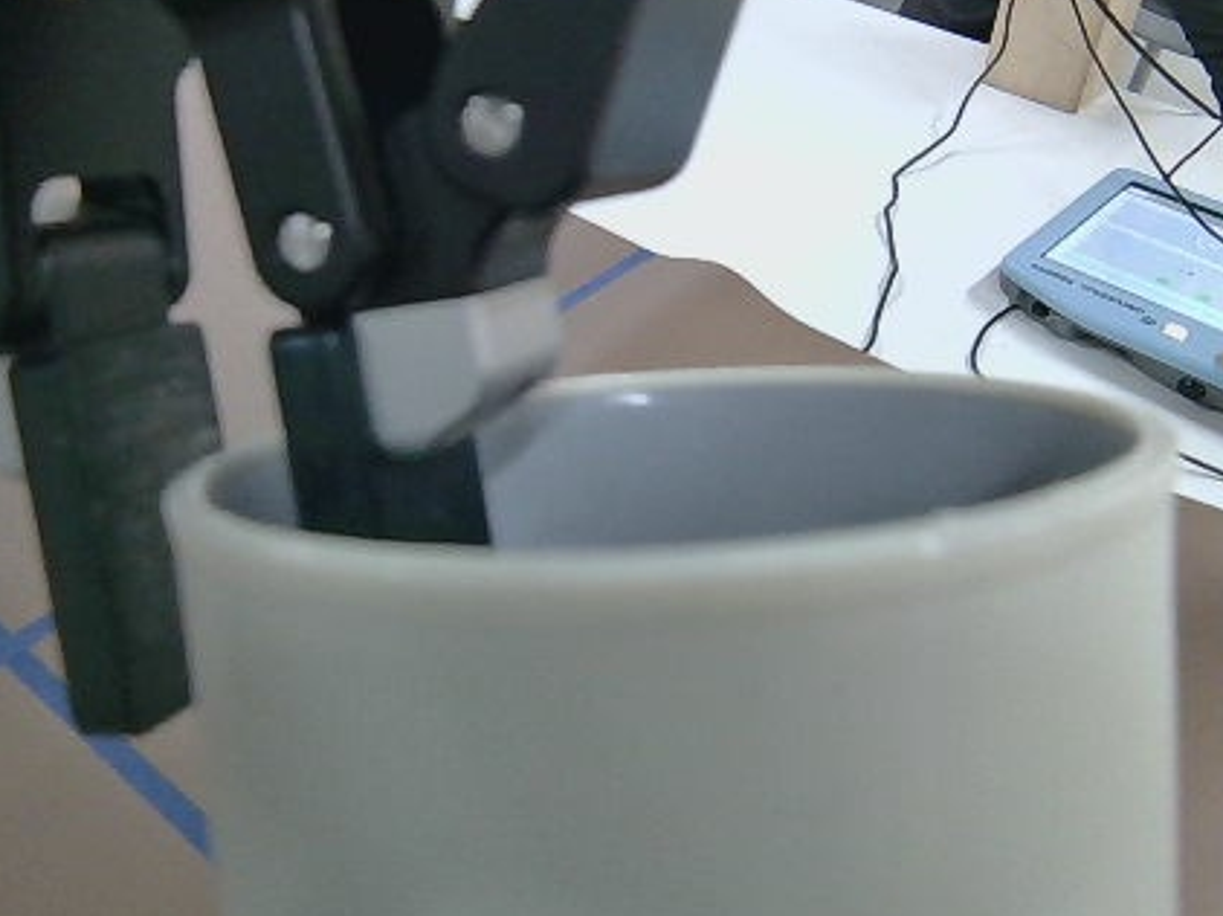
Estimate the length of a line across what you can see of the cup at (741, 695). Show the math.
Actual size ≈ 8.7 cm
Opposite edges: (198, 695), (1172, 695)
Size in the image = 1172 - 198 = 974 px
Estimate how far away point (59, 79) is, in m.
0.131
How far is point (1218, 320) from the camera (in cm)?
87.7
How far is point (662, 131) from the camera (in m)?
0.125
